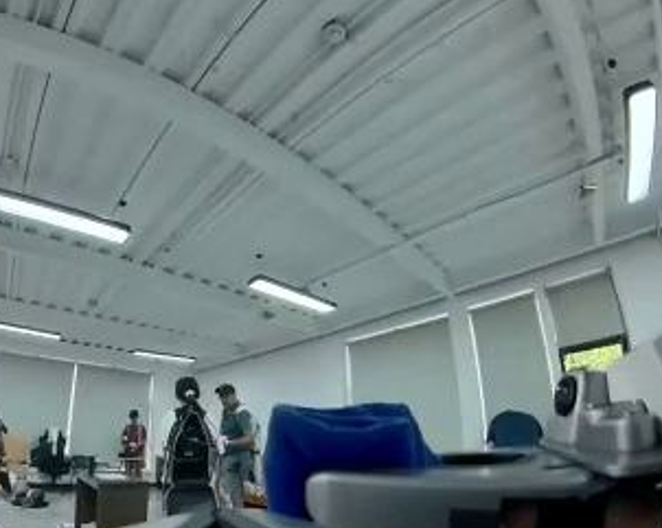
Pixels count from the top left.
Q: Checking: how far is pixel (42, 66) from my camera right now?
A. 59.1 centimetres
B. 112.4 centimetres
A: B
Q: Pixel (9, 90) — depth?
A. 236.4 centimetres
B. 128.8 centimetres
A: B
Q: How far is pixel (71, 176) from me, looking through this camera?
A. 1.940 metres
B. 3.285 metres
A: A
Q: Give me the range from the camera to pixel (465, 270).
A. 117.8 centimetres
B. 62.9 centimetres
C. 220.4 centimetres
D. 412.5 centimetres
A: D
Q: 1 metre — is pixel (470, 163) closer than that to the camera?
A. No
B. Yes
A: A
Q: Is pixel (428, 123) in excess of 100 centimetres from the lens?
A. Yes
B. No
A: A
